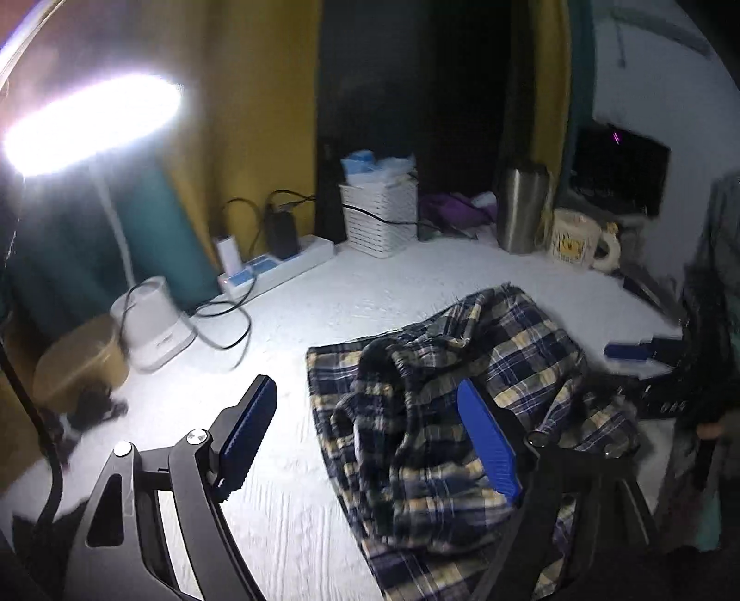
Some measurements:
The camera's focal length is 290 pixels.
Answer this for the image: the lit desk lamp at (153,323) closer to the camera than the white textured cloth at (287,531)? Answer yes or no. No
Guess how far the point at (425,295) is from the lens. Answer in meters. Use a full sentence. The estimated depth of the point at (425,295) from the camera is 0.364 meters.
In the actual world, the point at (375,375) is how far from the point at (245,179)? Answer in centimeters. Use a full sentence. A straight line from the point at (375,375) to the point at (245,179) would be 32.2 centimeters long.
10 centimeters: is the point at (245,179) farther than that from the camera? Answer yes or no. Yes
